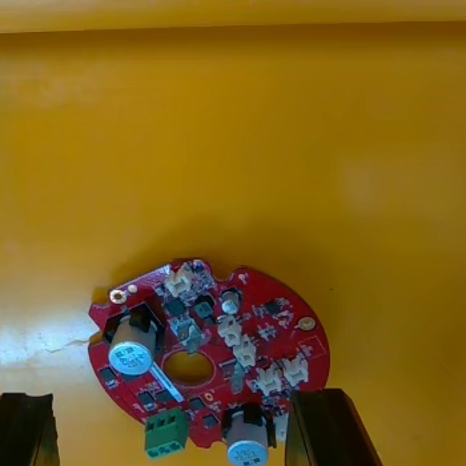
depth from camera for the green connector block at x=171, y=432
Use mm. 206
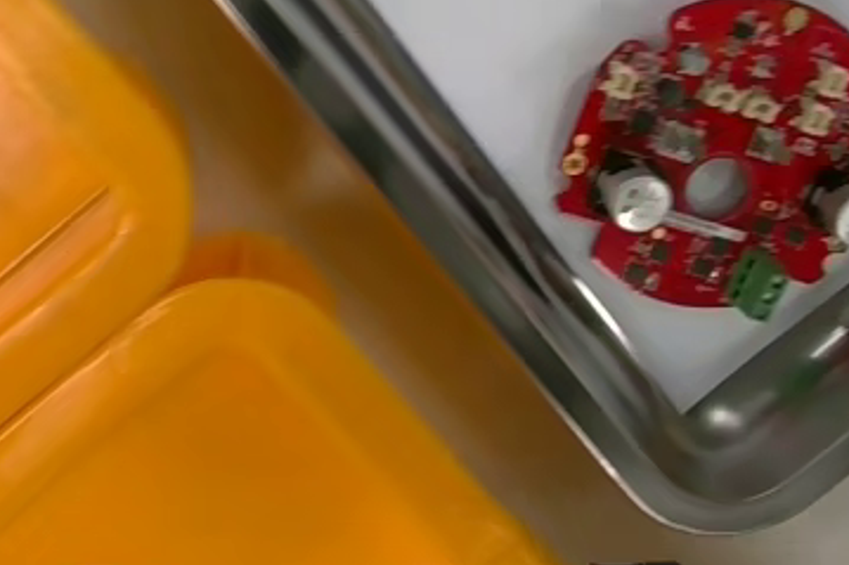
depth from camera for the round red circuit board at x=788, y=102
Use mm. 249
